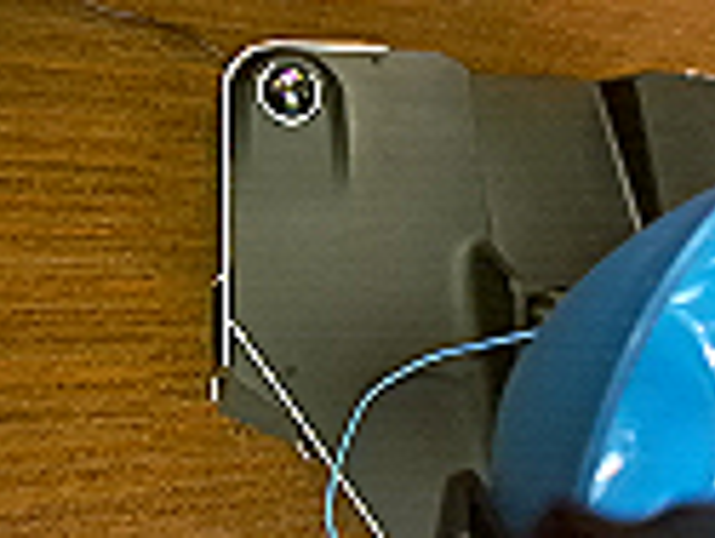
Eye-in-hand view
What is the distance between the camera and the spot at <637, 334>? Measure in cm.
about 13.1 cm
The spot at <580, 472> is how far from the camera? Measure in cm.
about 14.0 cm
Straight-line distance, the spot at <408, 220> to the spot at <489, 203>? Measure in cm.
about 10.6 cm
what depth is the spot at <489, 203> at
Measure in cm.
about 51.4 cm
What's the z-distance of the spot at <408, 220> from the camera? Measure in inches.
about 18.0 in
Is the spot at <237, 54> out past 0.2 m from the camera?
yes
